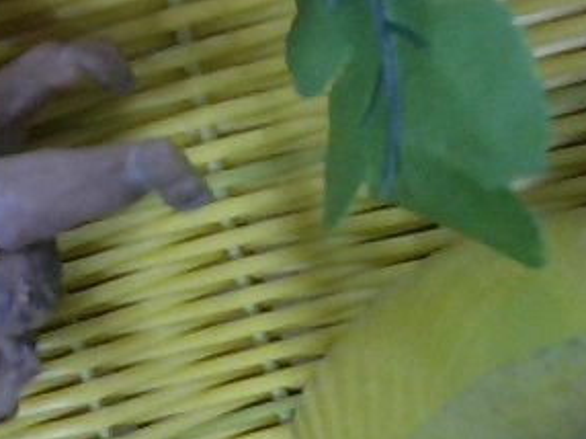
Pixel (341, 325) sits deeper in the scene than pixel (382, 5), by 0.04 m.
The real-world distance between pixel (341, 325) and pixel (449, 405) is approximately 0.05 m.
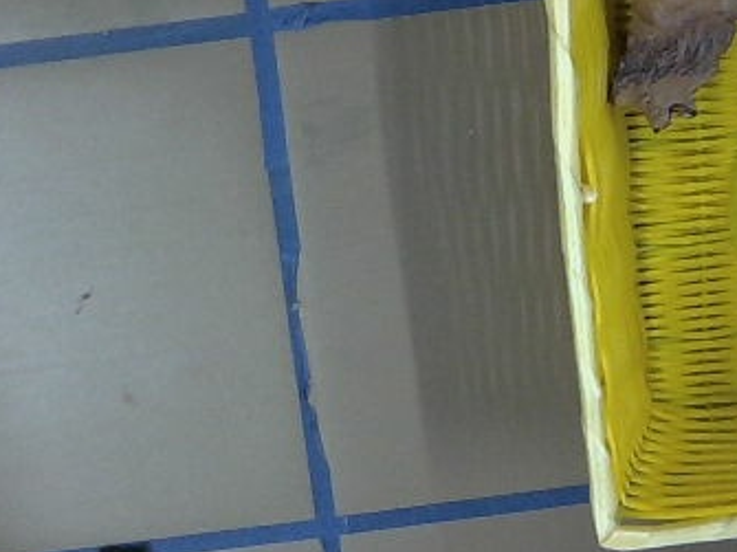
The real-world distance between pixel (207, 322) and pixel (559, 251) is approximately 0.16 m.
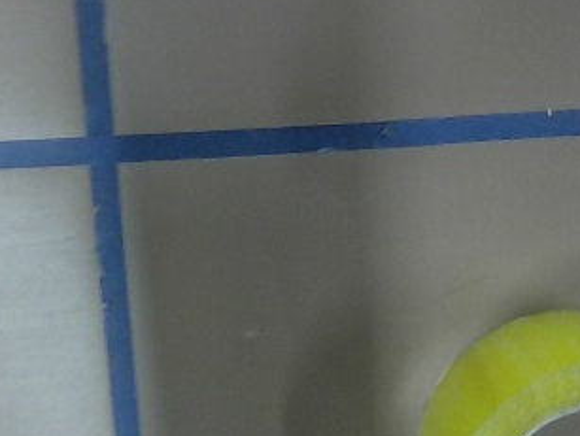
The real-world distance between pixel (223, 316) and pixel (526, 10) is approximately 0.16 m.
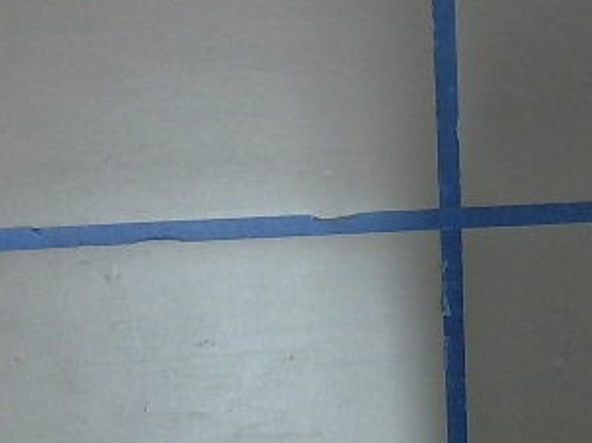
The real-world distance between pixel (241, 61) and pixel (346, 201) is approximately 0.08 m.
